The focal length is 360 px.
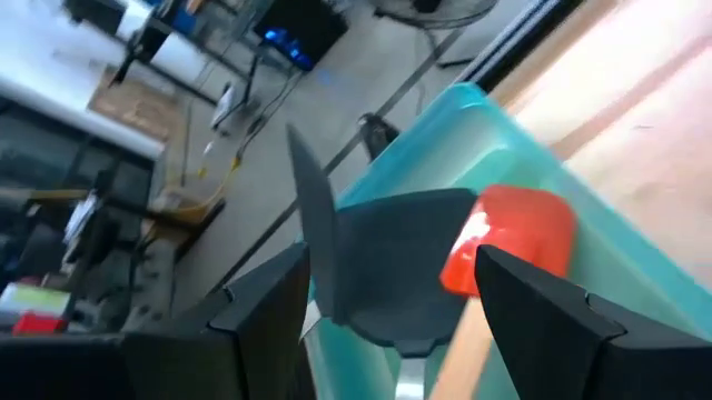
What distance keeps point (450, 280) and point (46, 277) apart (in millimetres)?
2146

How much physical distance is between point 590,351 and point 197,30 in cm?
357.3

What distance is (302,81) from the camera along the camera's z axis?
2711 millimetres

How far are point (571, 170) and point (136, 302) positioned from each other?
379.8 centimetres

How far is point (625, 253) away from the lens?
19.3cm

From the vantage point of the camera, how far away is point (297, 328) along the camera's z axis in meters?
0.094

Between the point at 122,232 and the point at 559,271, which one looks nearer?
the point at 559,271

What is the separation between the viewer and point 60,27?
3.530 meters

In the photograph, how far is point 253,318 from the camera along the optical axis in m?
0.066

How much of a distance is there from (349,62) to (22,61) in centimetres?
336.1

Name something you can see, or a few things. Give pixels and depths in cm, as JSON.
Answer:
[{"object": "black spatula", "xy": [378, 261], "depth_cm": 26.4}, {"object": "red-headed spatula", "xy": [511, 238], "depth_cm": 21.5}]

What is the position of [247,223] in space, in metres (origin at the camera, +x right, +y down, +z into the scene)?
(-0.751, 0.138, 2.439)

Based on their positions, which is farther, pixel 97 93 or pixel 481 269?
pixel 97 93

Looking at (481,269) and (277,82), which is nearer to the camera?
(481,269)

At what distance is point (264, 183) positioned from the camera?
249.1 cm

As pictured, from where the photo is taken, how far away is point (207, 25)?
9.718ft

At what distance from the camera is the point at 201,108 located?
4.007 meters

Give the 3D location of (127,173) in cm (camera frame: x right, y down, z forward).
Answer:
(-241.3, -30.9, 373.2)
